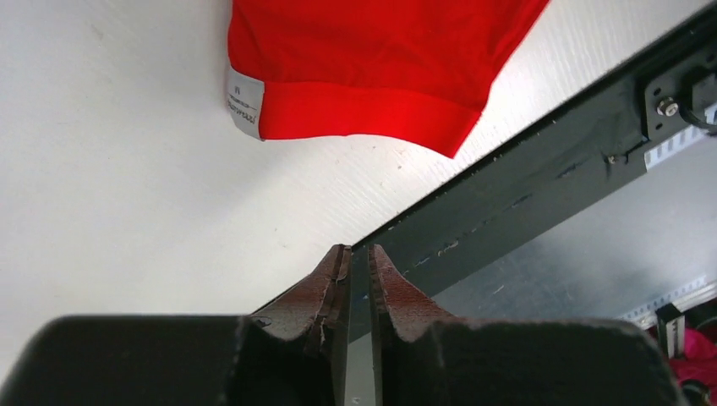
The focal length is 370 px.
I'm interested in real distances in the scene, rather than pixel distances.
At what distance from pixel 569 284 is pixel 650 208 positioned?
0.134m

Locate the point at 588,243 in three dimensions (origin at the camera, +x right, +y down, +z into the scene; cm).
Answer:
(26.2, 4.4, 42.0)

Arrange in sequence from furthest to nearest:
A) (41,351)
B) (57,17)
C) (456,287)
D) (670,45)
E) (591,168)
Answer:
(456,287)
(591,168)
(670,45)
(57,17)
(41,351)

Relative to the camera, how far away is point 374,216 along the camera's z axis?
1.029ft

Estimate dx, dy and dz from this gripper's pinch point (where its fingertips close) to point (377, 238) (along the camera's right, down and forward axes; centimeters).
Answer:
(1.6, 1.1, 18.6)

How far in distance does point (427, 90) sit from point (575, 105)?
13.9cm

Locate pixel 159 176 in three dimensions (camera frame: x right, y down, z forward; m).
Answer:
(-0.136, -0.020, 0.244)

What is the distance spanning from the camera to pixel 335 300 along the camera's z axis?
0.286 feet

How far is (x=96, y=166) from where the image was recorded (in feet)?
0.754

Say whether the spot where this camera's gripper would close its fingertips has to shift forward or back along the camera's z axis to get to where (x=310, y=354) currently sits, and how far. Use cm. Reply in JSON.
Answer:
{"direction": "back", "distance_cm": 10.3}

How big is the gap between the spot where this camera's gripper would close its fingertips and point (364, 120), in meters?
0.111

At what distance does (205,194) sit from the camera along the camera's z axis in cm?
26.2

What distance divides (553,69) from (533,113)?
3.4cm

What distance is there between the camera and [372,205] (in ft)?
0.998

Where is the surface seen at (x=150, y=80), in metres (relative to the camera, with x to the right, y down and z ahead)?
(-0.120, -0.071, 0.206)

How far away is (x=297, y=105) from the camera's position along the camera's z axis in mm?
204

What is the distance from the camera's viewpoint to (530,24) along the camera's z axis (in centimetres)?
22.5

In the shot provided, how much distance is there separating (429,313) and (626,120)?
1.068 feet

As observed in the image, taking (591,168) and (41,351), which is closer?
(41,351)

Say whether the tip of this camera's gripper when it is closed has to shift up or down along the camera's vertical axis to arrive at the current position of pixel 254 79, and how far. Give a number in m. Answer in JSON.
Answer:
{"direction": "up", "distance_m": 0.086}

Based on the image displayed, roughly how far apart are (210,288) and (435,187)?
21.7 centimetres

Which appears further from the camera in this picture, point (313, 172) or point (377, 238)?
point (377, 238)

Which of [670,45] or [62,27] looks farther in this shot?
[670,45]

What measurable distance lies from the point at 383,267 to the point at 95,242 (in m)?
0.255

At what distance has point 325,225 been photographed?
308 mm

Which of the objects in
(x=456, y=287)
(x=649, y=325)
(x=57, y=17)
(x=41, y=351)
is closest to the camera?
(x=41, y=351)

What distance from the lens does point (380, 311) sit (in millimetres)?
80
